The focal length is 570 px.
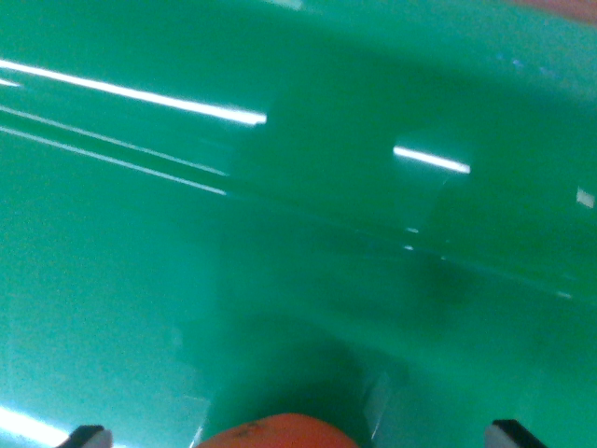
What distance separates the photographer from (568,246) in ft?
0.67

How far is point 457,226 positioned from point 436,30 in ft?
0.23

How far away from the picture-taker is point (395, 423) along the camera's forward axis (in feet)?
0.67

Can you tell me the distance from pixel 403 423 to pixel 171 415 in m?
0.08

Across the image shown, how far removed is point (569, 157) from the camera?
0.20m

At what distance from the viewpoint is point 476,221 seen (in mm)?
205

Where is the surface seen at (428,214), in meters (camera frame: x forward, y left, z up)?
(0.205, -0.045, 0.006)

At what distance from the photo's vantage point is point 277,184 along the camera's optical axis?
8.10 inches

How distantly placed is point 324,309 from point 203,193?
6.0 cm

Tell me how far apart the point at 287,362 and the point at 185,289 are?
0.04m

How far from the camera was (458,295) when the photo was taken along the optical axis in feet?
0.67

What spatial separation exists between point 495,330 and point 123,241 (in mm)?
137

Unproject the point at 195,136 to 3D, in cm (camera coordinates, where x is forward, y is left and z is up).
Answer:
(20.6, 3.9, 3.4)

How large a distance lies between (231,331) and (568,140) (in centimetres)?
13.9

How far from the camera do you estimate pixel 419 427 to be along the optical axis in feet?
0.67

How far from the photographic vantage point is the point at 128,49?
207 millimetres

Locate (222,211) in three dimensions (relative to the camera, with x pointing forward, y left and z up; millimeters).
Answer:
(206, 29, 7)

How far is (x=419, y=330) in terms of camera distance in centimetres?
20.5
